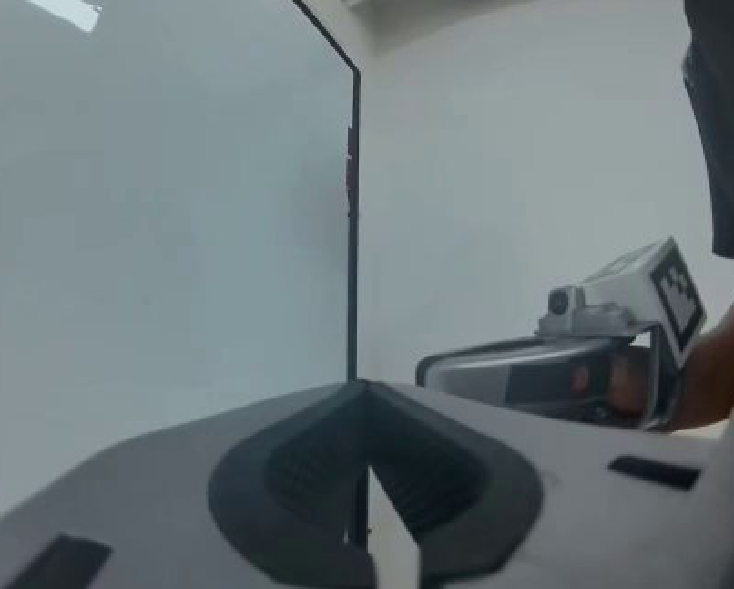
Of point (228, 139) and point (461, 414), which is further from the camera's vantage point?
point (228, 139)

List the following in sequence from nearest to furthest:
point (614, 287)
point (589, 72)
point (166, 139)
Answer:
point (614, 287), point (166, 139), point (589, 72)

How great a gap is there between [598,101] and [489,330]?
93.0 cm

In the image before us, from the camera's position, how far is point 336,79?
0.388 metres

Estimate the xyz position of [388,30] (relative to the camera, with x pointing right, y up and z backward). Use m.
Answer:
(0.134, 1.545, -1.165)

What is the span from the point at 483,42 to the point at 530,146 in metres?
0.647

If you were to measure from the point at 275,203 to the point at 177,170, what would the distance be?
115 mm

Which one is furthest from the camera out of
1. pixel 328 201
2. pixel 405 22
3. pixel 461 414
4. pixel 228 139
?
pixel 405 22

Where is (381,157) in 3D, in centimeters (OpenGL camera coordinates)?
(6.5, 59.3, -109.5)

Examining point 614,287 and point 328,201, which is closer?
point 614,287

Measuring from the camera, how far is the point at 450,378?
13.5cm

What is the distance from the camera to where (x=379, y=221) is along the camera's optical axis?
3.502 feet

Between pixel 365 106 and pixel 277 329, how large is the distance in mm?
1202

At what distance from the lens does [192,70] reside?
18.0cm

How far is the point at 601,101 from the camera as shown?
65.3 cm

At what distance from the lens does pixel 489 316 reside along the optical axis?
840mm

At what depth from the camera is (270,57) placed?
262mm

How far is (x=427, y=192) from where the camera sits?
3.208 ft

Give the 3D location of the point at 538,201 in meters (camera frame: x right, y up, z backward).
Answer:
(0.566, 0.288, -0.780)

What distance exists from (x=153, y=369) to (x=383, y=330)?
869 mm

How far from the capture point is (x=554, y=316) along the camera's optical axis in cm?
18.2

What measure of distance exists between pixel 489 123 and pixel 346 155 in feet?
2.636

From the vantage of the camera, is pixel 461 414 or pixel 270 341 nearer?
pixel 461 414
